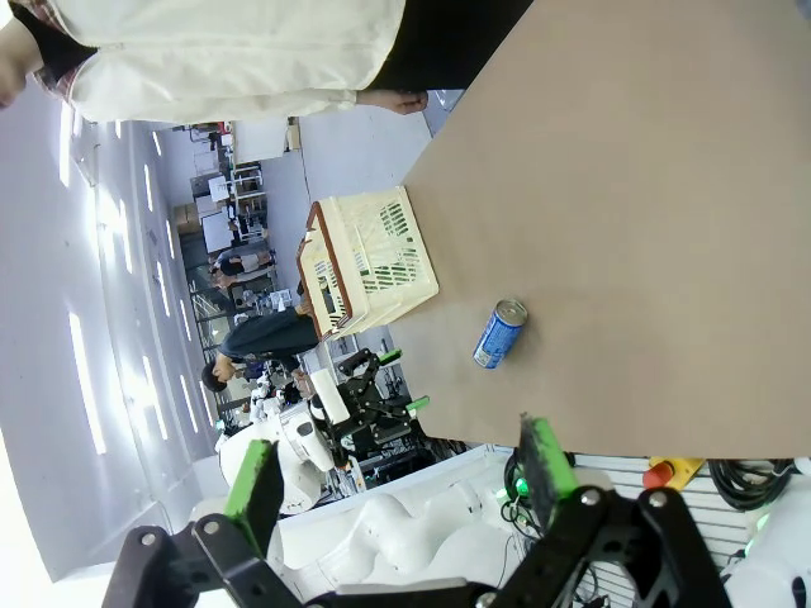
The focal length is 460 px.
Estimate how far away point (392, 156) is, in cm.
288.3
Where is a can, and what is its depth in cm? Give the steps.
Position in the image: (501, 332)
Endpoints: (486, 327), (515, 342)
Apparent span = √((515 - 486)² + (342 - 327)²) = 33 px
Actual span ≈ 5.3 cm
Depth = focal length × actual span / apparent span = 460 × 5.3 / 33 = 73.9 cm
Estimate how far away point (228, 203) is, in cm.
535.6
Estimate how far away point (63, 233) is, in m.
2.909
